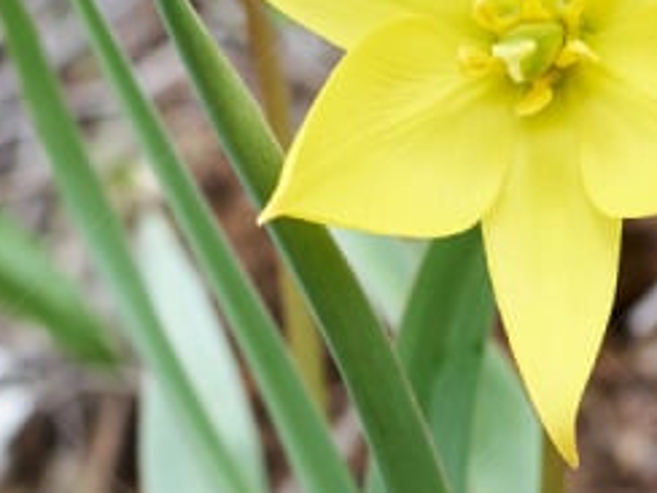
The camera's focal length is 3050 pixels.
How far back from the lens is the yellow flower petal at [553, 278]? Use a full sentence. The camera's distance to the yellow flower petal at [553, 278] comes out to 23 centimeters.
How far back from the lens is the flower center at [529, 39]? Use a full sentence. The camera's distance to the flower center at [529, 39] comes out to 24 centimeters.
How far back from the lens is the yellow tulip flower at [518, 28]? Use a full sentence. The camera's distance to the yellow tulip flower at [518, 28] comes out to 24 centimeters.
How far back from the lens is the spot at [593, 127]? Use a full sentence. The camera's distance to the spot at [593, 127] comes out to 24 centimeters.
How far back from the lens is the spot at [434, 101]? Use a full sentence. The camera's distance to the spot at [434, 101] comes out to 24 centimeters.
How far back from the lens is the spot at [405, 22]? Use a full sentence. The camera's distance to the spot at [405, 22] comes out to 24 centimeters.
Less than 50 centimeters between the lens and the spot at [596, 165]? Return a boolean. true
